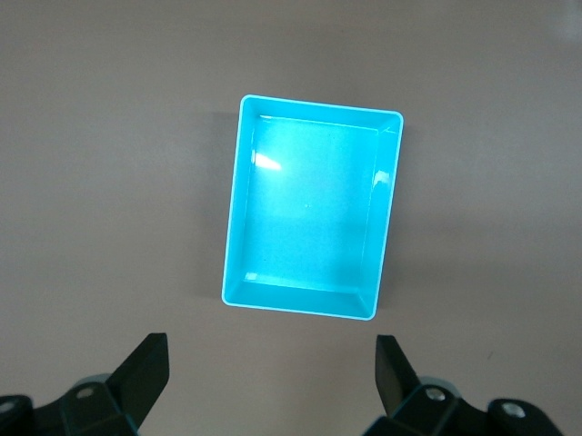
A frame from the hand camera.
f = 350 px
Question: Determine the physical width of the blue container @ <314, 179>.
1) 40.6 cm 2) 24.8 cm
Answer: 2)

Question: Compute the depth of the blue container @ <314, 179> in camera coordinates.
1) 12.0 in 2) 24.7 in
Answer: 2)

